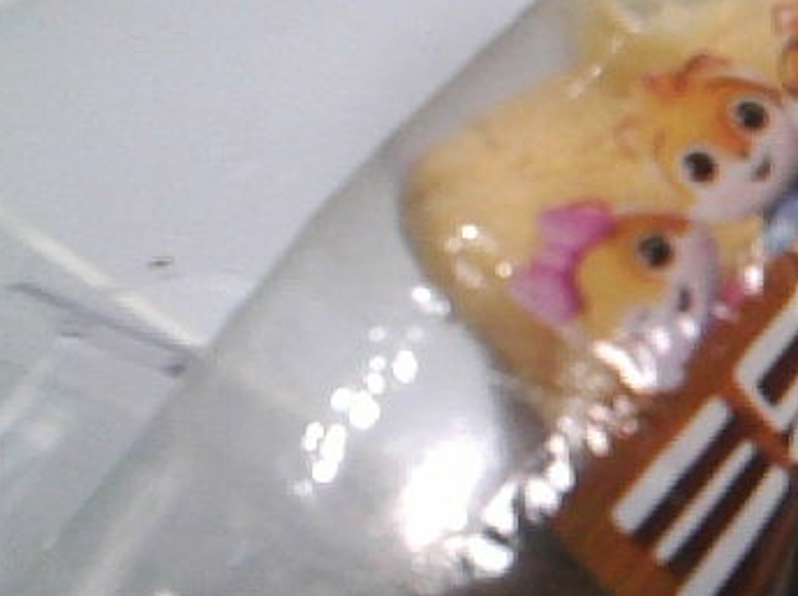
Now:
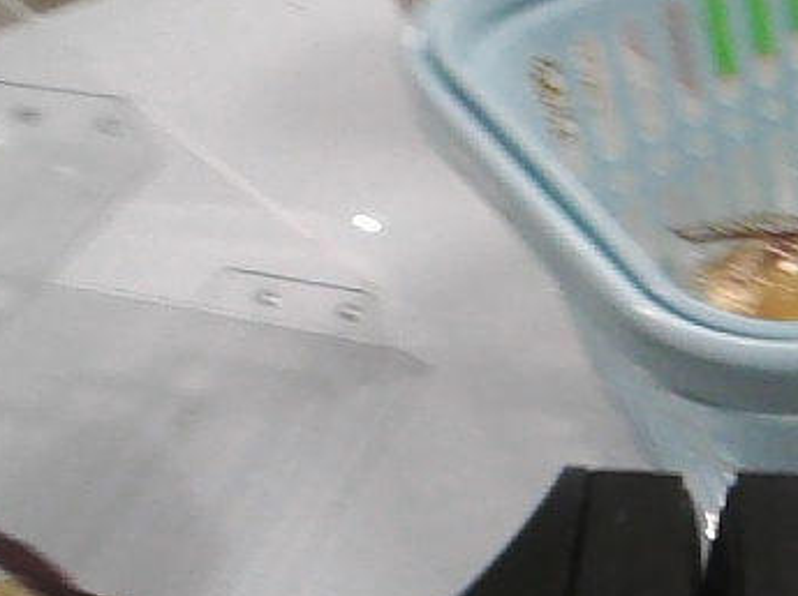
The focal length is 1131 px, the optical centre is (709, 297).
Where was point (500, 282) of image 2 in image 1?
hidden
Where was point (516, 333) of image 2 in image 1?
hidden
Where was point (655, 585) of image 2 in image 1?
on the gripper
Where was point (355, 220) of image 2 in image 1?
hidden
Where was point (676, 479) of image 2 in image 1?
on the gripper
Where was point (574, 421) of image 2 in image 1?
out of view
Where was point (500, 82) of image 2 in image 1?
hidden
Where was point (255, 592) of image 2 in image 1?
out of view
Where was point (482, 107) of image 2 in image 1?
out of view
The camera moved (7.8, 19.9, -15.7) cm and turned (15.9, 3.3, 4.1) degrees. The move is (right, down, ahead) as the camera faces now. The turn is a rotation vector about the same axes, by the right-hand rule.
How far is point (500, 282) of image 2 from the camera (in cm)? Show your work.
In image 1: hidden, so can't triangulate
Depth by eye ~ 56.0 cm
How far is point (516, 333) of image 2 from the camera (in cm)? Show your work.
In image 1: hidden, so can't triangulate
Depth by eye ~ 53.4 cm
